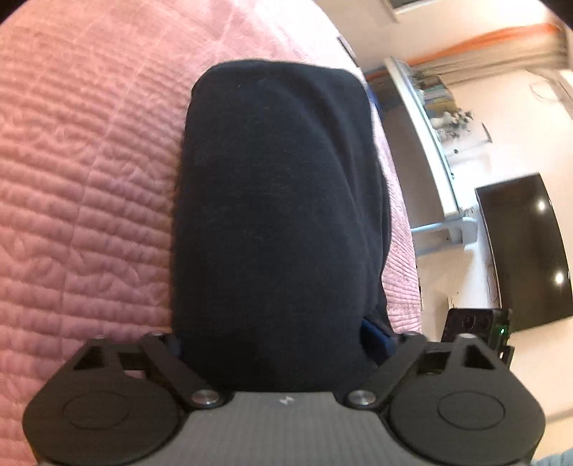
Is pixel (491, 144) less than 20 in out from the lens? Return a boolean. false
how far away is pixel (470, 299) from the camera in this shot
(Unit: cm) 141.6
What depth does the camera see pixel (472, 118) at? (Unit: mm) 1478
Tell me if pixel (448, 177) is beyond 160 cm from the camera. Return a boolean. false
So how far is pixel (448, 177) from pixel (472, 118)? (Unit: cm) 92.2
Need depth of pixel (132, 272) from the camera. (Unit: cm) 11.3
